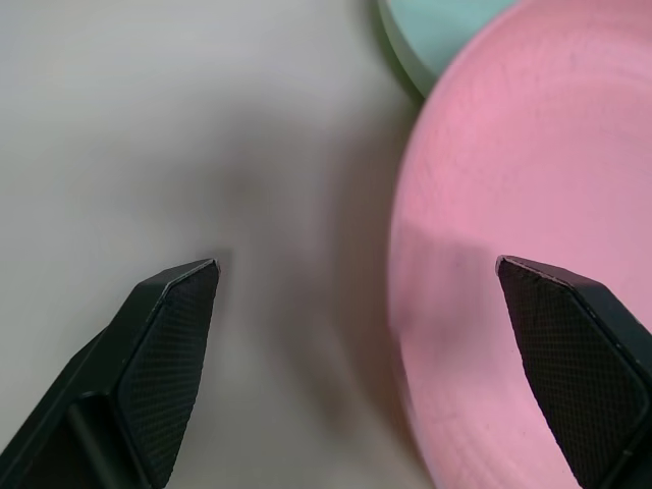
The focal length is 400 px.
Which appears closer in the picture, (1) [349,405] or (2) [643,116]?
(1) [349,405]

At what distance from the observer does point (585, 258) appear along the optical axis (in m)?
0.145

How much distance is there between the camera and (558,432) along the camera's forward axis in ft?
0.251

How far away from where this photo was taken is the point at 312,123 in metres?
0.148

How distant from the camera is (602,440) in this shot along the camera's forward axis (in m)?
0.065

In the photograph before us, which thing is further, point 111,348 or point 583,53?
point 583,53

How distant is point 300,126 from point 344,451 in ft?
0.353

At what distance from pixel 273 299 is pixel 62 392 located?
6.9 cm

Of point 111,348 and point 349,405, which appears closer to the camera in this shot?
point 111,348

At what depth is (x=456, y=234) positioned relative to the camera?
0.422 feet

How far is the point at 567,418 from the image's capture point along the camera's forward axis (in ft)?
0.242

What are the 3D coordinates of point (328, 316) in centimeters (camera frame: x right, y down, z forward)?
(0.2, 2.2, 12.4)

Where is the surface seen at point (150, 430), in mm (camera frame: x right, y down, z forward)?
(-28, 30, 65)

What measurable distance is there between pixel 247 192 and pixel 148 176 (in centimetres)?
3.1

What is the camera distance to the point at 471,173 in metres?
0.134

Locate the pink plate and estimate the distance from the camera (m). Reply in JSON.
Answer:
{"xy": [488, 204], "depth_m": 0.136}

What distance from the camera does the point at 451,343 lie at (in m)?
0.120

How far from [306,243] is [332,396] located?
0.047 meters
